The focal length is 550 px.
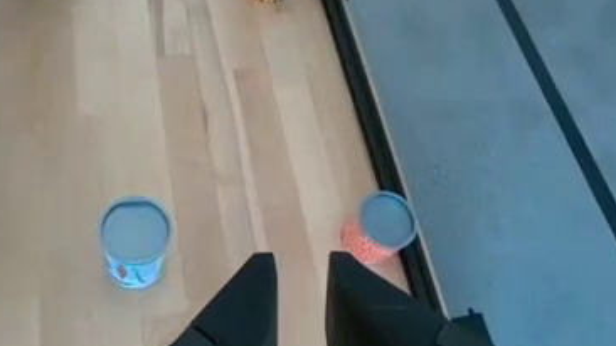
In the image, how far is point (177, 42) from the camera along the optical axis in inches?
26.77

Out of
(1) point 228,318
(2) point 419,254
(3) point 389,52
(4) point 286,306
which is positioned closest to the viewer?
(1) point 228,318

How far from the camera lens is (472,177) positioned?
1818 mm

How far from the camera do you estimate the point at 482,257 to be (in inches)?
66.28

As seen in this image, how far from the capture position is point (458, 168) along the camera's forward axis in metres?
1.82

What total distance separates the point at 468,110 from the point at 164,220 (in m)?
1.64

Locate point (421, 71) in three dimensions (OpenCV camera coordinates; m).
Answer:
(0.392, -0.357, 1.984)

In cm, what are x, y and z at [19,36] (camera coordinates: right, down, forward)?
(-34.6, -16.5, 62.0)

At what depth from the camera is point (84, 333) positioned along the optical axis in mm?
492

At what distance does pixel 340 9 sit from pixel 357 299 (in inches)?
28.64

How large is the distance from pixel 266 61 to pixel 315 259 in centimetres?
26.9

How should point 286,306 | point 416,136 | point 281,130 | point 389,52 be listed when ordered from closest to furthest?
point 286,306 < point 281,130 < point 416,136 < point 389,52

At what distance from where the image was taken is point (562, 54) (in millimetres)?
2240

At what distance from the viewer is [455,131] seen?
189.4 centimetres

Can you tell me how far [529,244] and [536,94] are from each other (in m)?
0.62

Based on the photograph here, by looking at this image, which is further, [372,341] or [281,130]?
[281,130]

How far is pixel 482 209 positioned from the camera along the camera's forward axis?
5.813 feet

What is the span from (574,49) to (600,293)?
3.331ft

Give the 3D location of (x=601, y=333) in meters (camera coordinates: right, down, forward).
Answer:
(0.850, 0.471, 1.680)

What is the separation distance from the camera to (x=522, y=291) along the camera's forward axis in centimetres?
167.0

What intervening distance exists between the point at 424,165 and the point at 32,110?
1381 mm

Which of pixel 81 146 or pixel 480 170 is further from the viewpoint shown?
pixel 480 170

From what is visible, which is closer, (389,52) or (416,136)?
(416,136)
